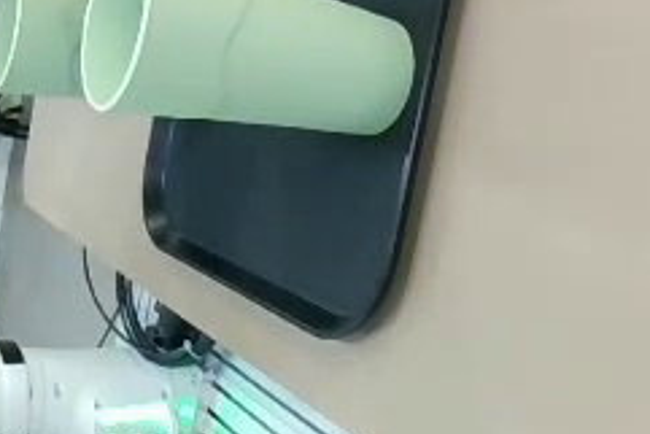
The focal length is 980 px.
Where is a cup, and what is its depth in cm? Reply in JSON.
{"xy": [192, 33], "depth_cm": 43.2}
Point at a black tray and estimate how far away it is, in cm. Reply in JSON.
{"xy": [295, 219], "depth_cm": 60.5}
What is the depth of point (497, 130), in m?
0.453
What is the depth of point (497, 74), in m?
0.455
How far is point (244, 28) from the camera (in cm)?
44.7
